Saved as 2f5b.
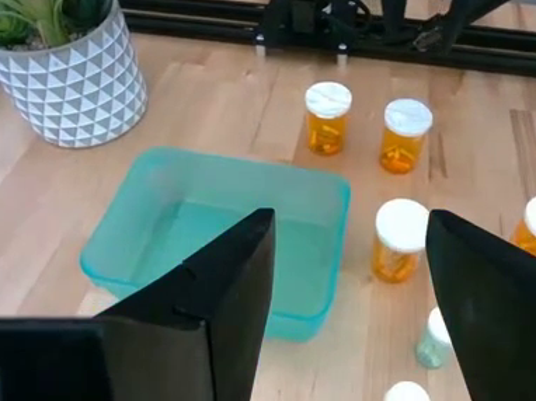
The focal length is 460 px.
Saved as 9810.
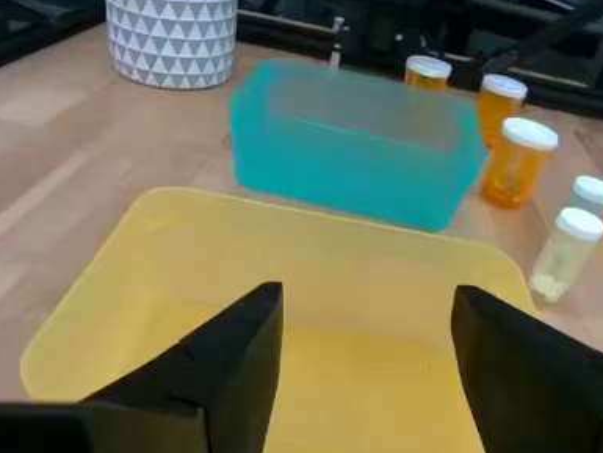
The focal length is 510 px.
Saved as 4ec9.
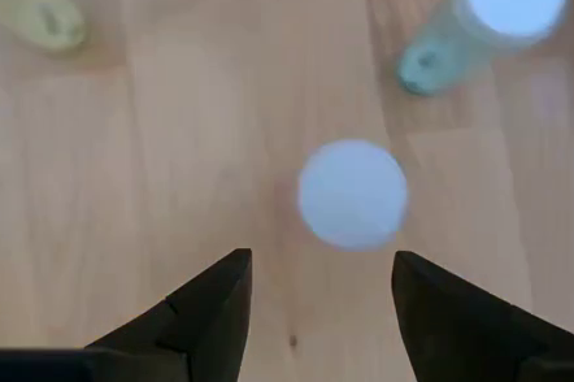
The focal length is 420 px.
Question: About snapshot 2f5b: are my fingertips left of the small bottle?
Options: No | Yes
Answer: Yes

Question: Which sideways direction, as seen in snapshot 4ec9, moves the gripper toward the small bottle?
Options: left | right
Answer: right

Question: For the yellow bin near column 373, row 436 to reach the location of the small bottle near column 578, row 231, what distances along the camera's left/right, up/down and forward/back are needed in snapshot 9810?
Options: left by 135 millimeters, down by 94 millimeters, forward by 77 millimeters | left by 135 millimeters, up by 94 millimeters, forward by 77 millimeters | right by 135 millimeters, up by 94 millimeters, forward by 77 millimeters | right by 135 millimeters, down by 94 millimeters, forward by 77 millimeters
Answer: right by 135 millimeters, up by 94 millimeters, forward by 77 millimeters

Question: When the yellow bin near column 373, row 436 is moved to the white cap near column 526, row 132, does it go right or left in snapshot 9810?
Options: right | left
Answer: right

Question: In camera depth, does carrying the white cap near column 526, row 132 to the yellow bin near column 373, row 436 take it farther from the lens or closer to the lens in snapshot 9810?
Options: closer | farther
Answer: closer

